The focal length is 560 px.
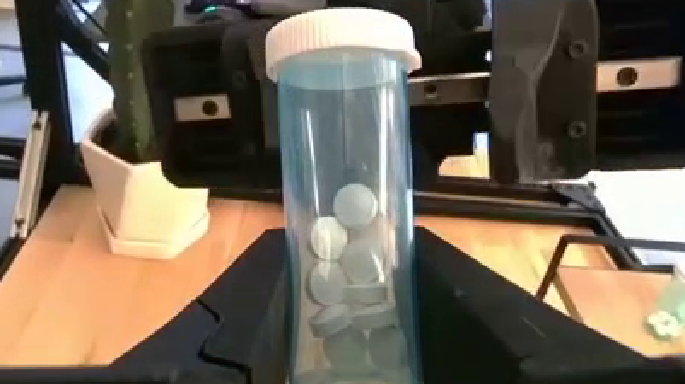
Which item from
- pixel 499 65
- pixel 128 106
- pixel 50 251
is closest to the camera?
pixel 499 65

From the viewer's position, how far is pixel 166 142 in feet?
0.634

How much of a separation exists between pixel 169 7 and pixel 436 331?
47.0cm

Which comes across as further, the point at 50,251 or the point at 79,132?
the point at 79,132

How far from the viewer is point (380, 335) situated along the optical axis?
0.090 metres

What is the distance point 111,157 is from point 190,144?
1.260ft

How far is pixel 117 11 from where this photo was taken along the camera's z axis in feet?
1.526

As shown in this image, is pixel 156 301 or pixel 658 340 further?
pixel 156 301

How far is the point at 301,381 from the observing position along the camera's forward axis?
9.0 cm

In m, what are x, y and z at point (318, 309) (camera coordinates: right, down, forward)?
(-0.004, 0.019, 0.091)

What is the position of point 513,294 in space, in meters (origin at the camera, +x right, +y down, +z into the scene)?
(0.023, 0.014, 0.079)

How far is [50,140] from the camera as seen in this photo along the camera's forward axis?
25.89 inches

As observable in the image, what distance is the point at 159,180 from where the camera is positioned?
1.814 feet

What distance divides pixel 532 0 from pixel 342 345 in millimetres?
124

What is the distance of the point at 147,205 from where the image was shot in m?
0.573

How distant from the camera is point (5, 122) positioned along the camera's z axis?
2236mm

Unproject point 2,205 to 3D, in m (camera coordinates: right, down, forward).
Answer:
(-1.165, 0.049, 1.804)

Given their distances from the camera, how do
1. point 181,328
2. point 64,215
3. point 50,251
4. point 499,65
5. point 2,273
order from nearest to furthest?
point 181,328, point 499,65, point 2,273, point 50,251, point 64,215

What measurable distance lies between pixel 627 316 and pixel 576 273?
50mm

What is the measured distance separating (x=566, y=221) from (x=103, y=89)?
64.1 centimetres

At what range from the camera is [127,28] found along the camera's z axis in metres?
0.468

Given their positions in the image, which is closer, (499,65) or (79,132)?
(499,65)
